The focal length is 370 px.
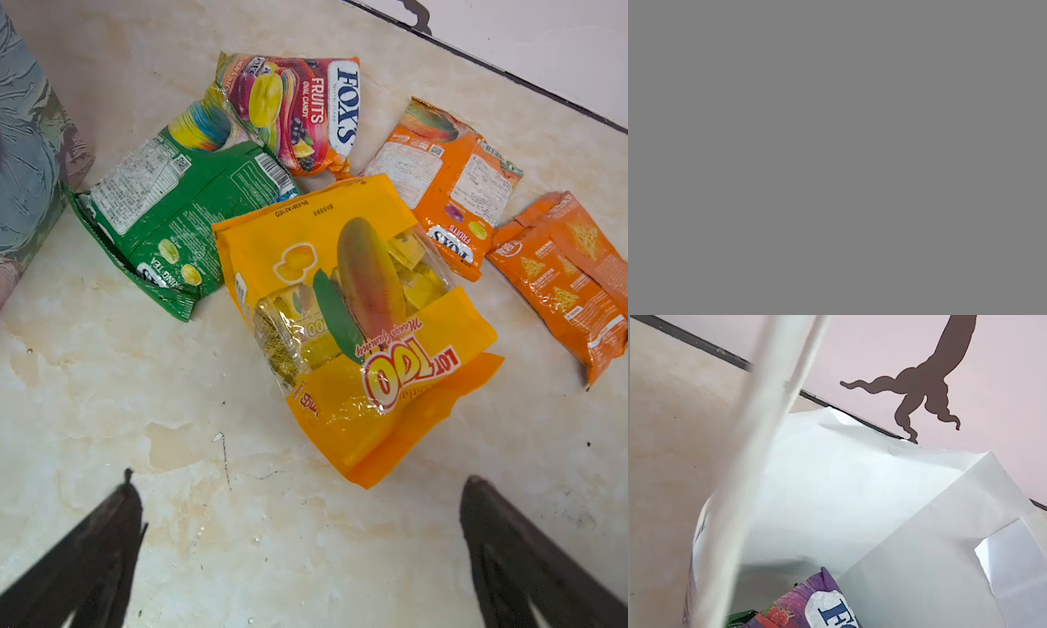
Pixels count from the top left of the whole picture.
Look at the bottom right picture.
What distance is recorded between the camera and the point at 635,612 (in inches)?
12.42

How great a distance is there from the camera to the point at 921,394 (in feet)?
2.219

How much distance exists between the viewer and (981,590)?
0.767 feet

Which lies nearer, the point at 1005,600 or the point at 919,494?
the point at 1005,600

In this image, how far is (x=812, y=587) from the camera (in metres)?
0.262

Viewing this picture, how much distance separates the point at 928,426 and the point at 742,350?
36.1cm

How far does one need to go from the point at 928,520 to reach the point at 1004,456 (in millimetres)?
601

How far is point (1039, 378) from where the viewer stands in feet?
2.191

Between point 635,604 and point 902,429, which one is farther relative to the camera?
point 902,429

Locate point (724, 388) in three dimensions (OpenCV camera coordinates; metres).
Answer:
(-0.160, -0.107, 0.531)

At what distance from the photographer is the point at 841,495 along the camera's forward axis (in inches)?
10.10

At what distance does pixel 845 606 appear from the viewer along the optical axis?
0.252 m

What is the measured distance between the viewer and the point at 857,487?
0.822ft

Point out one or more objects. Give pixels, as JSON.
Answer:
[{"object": "cord handle", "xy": [776, 396]}]

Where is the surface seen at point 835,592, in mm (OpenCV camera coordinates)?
(-2, 82, 261)

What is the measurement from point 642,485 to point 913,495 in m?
0.290

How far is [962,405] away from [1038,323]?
0.529 ft
